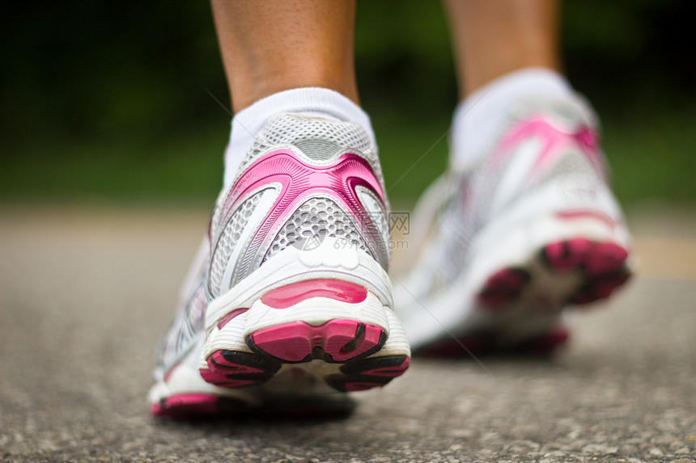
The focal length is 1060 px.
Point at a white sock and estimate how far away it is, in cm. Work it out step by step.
Location: (286, 105)
Endpoints: (230, 139), (350, 100)
Size in the image = sqrt((350 - 230)^2 + (139 - 100)^2) = 126 px
Real size: about 5.2 cm
Depth = focal length * real size / size in the image = 1060 * 5.2 / 126 = 43.7 cm
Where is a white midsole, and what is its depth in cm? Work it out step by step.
Location: (511, 253)
Endpoints: (409, 335), (608, 190)
Size in the image = sqrt((608 - 409)^2 + (335 - 190)^2) = 246 px
Real size: about 12.6 cm
Depth = focal length * real size / size in the image = 1060 * 12.6 / 246 = 54.3 cm
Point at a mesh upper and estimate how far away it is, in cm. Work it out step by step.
Location: (310, 138)
Endpoints: (256, 136), (375, 148)
Size in the image = sqrt((375 - 256)^2 + (148 - 136)^2) = 120 px
Real size: about 4.8 cm
Depth = focal length * real size / size in the image = 1060 * 4.8 / 120 = 42.4 cm
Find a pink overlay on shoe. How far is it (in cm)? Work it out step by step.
Location: (303, 187)
Endpoints: (227, 195), (378, 183)
Size in the image = sqrt((378 - 227)^2 + (195 - 183)^2) = 151 px
Real size: about 5.9 cm
Depth = focal length * real size / size in the image = 1060 * 5.9 / 151 = 41.4 cm
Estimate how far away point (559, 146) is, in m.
0.555
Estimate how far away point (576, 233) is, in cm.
51.8
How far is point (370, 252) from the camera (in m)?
0.411
